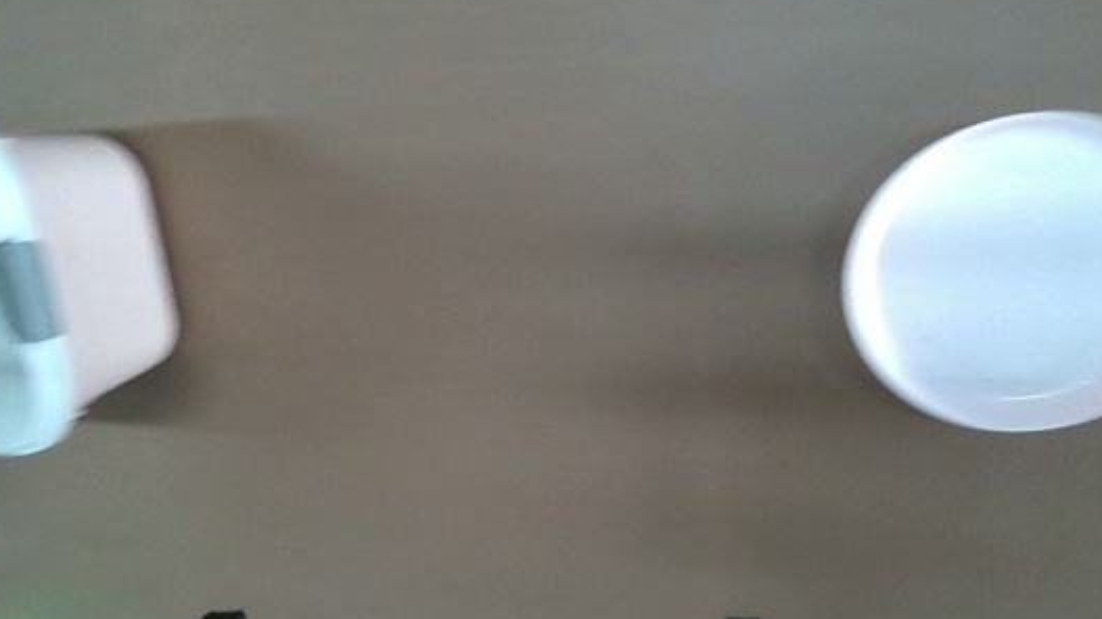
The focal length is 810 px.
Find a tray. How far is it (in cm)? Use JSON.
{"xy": [78, 285], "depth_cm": 56.3}
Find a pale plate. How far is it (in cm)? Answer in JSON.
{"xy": [1038, 270], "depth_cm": 46.5}
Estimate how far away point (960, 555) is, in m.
0.53
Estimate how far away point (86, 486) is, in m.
0.78
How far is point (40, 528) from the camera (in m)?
0.82
